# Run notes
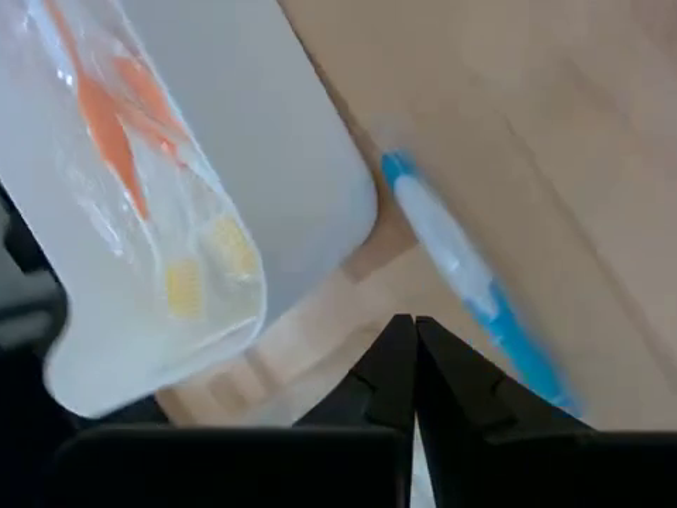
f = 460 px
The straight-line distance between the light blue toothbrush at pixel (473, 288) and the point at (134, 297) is 180 mm.
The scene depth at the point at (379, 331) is 197 mm.
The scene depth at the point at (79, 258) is 250 mm.
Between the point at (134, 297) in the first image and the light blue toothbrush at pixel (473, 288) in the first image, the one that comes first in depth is the light blue toothbrush at pixel (473, 288) in the first image.
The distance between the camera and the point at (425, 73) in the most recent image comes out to 155 mm.
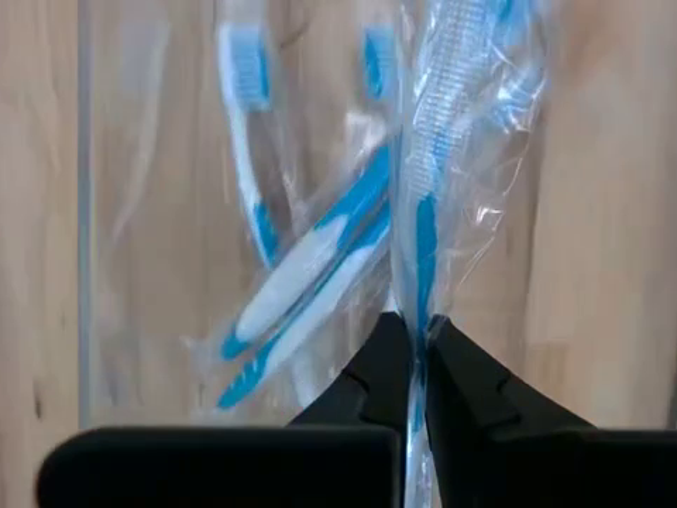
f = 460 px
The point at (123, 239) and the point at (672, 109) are 246 mm apart.
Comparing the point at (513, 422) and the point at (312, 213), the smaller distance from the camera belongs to the point at (513, 422).
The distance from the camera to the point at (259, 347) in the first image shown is 240 mm.
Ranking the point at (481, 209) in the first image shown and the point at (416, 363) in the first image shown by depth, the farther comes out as the point at (481, 209) in the first image shown.
